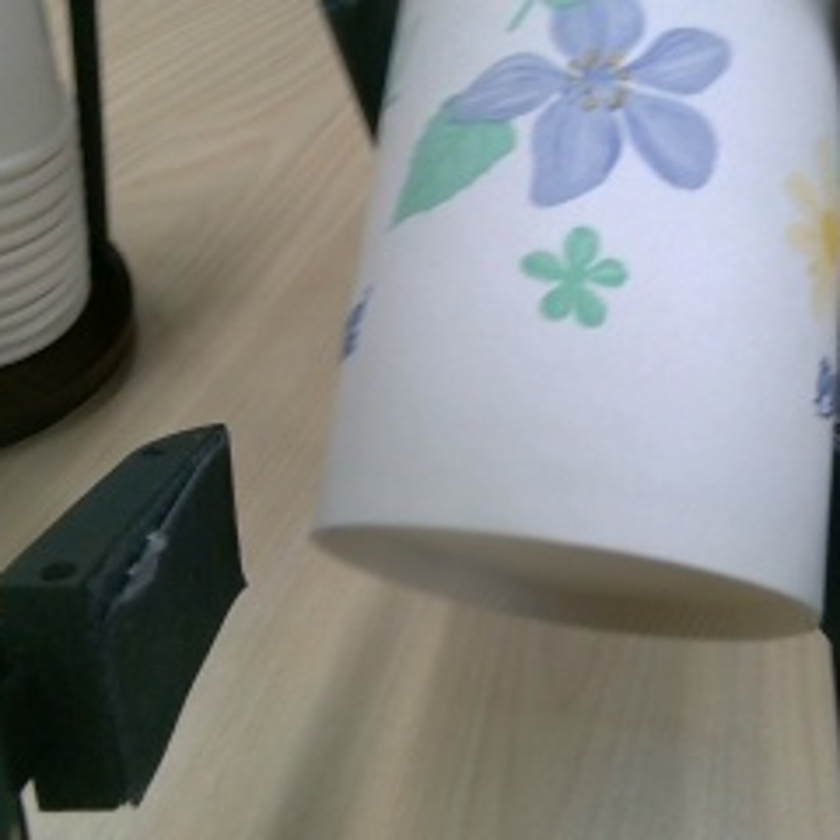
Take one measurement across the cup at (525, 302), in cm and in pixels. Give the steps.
Real span ≈ 4.8 cm
Edges: (356, 291), (838, 323)
Span in pixels = √((838 − 356)² + (323 − 291)²) = 483 px
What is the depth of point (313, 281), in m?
0.261
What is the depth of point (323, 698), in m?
0.161
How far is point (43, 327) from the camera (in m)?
0.187
